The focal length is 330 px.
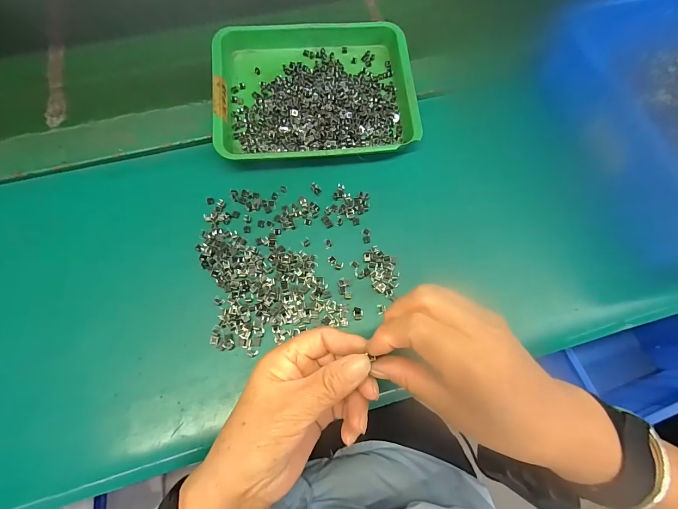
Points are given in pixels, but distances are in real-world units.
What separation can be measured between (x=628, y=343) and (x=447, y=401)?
121.1cm

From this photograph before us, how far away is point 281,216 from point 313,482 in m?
0.289

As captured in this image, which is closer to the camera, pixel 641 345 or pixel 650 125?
pixel 650 125

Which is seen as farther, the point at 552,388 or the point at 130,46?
the point at 130,46

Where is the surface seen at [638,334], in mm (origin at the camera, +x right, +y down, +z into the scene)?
(925, 248, 1011)

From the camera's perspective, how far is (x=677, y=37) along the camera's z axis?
397mm

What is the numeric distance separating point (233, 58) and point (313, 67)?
94 mm

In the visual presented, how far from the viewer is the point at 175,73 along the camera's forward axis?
1.340 feet

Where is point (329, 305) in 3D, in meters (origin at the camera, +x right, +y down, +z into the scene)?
(-0.009, 0.046, 0.292)

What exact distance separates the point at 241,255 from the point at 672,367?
4.199ft

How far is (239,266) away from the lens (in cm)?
30.4

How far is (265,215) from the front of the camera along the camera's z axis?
12.94 inches

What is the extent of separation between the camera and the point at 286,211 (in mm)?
328

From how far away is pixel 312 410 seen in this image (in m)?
0.197

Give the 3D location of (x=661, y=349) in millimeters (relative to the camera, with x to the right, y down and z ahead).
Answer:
(947, 279, 959)

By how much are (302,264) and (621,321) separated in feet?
0.971

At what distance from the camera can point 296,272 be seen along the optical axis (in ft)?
0.994

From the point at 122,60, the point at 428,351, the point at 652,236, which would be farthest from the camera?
the point at 122,60

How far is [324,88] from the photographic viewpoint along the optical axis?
364 millimetres

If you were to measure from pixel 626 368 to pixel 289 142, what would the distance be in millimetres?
1248

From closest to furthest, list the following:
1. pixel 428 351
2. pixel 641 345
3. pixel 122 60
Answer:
pixel 428 351 → pixel 122 60 → pixel 641 345

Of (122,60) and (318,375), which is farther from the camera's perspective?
(122,60)

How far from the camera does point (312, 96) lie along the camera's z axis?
0.358 metres
